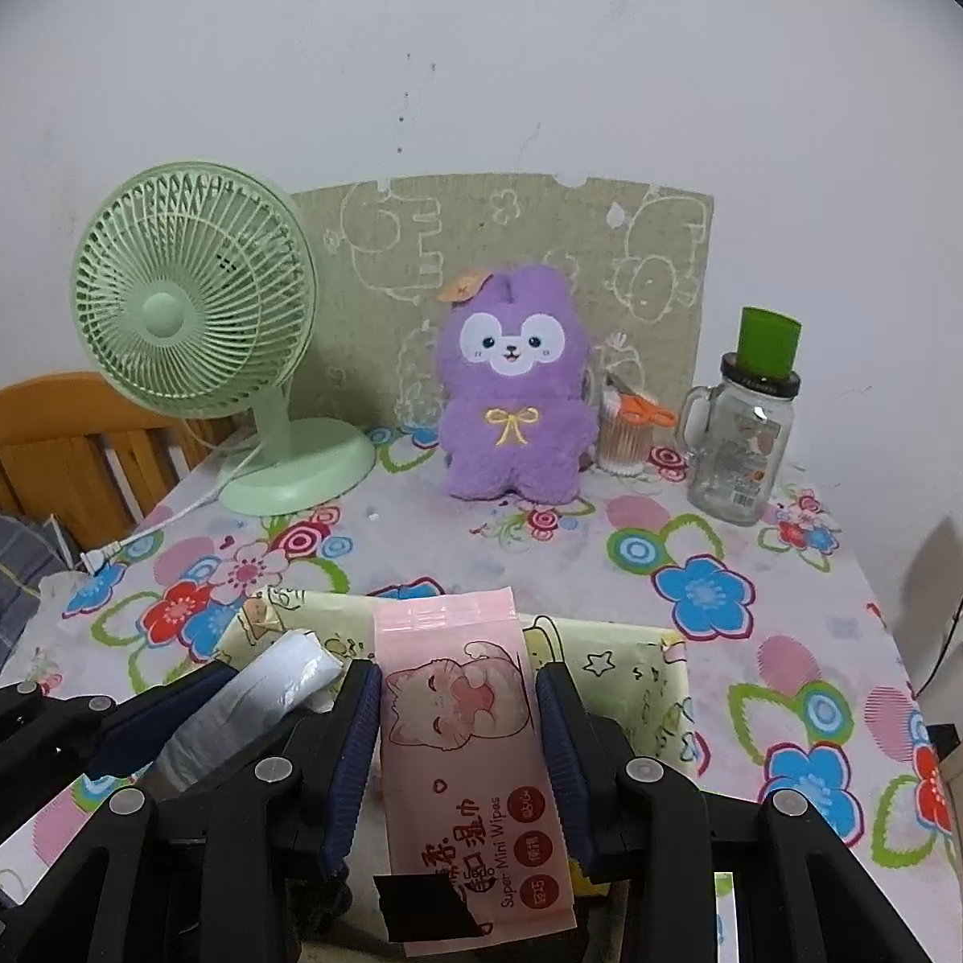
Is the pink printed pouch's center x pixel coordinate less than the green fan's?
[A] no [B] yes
A
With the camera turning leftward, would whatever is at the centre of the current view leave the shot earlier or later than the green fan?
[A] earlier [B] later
A
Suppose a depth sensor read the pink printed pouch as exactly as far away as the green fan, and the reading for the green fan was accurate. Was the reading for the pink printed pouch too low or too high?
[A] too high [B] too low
A
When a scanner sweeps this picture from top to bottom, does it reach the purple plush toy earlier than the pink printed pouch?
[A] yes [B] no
A
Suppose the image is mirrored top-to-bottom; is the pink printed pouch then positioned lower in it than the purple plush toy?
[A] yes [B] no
B
